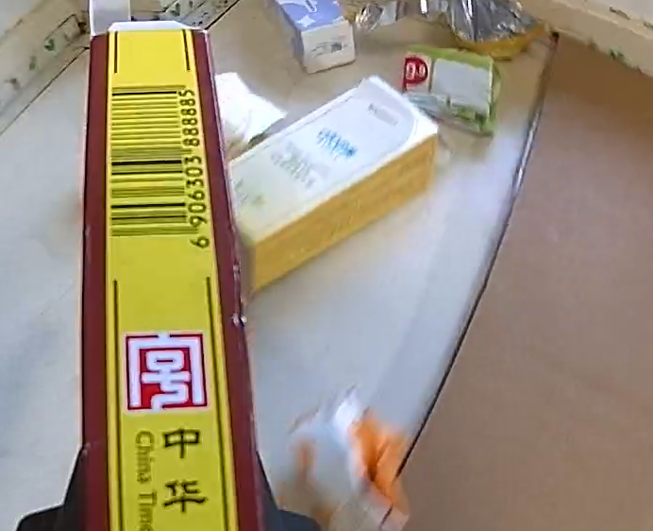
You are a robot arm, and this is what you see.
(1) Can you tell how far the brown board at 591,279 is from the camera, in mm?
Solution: 268 millimeters
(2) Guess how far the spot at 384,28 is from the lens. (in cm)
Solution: 38.9 centimeters
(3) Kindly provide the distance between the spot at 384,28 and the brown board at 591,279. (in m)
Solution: 0.225 meters
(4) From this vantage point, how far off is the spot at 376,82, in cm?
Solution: 29.8 centimeters
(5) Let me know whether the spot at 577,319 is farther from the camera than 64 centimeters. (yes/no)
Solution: no
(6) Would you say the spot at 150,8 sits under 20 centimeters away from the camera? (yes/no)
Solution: no
